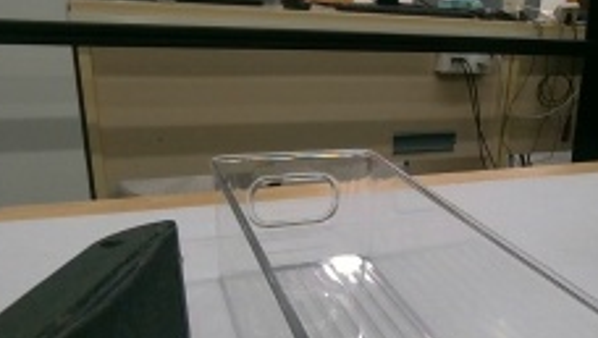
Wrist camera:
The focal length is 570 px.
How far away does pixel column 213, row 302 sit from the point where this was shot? 33 centimetres.
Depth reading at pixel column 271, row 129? 155 centimetres.
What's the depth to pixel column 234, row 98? 150 centimetres.
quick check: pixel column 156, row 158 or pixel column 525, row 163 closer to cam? Pixel column 156, row 158.
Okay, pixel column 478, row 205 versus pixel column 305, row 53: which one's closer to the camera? Pixel column 478, row 205.
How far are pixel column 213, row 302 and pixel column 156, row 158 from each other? 122 centimetres.
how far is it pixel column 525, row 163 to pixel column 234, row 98 94 centimetres.
